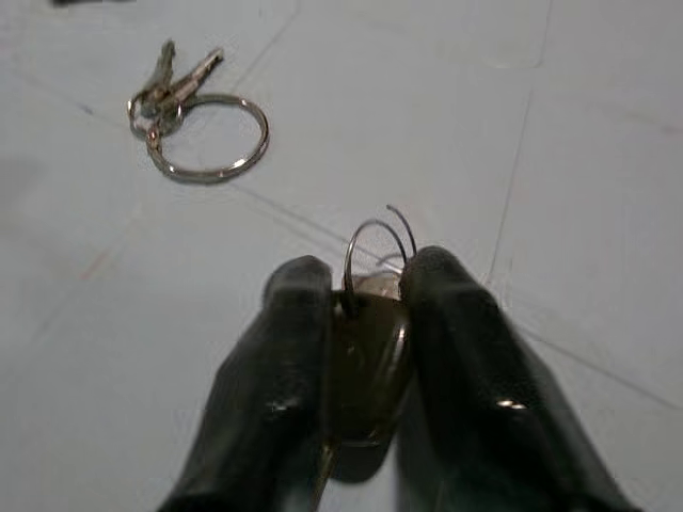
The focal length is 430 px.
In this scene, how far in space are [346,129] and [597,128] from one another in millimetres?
92

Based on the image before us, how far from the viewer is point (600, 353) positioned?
0.364ft

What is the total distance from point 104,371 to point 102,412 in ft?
0.03

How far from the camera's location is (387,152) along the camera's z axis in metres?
0.15

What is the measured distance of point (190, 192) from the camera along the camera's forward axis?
0.14 m

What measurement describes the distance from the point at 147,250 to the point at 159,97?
2.43 inches

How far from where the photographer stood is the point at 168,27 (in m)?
0.19

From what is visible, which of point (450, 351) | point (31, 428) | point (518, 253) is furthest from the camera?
point (518, 253)

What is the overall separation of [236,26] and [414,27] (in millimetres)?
77

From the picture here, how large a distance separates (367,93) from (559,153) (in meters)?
0.07

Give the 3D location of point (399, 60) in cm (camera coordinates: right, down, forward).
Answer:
(2.4, -7.8, 17.7)

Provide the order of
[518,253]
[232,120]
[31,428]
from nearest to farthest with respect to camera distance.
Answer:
[31,428], [518,253], [232,120]

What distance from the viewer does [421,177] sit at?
14.3 centimetres

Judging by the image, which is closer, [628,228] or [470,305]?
[470,305]

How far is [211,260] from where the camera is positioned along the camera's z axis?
12.6 centimetres

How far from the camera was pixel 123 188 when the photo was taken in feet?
0.46

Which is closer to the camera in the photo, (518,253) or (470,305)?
(470,305)

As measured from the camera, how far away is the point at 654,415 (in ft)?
0.34

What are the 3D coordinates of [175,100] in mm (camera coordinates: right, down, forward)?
(-59, -54, 155)

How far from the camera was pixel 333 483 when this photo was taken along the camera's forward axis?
0.09 m

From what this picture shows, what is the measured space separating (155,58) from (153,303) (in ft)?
0.37

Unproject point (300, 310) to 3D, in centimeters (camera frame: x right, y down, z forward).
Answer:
(-0.7, 1.0, 7.4)

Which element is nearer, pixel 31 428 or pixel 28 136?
pixel 31 428
